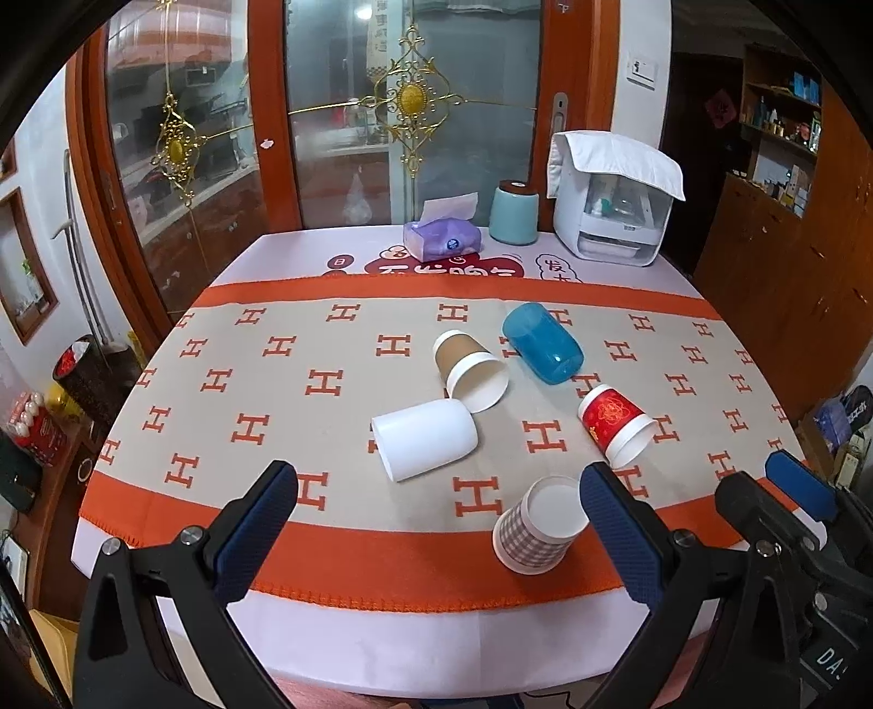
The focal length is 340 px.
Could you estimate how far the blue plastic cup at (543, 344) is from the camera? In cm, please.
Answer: Close to 40.4cm.
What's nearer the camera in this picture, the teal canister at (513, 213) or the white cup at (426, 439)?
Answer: The white cup.
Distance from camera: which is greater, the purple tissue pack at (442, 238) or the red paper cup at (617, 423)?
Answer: The purple tissue pack is the farther one.
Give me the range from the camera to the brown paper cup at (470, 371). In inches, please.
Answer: About 14.2in.
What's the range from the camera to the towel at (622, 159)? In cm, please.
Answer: Somewhere near 50.1cm.
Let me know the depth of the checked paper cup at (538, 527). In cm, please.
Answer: Depth: 21.2cm.
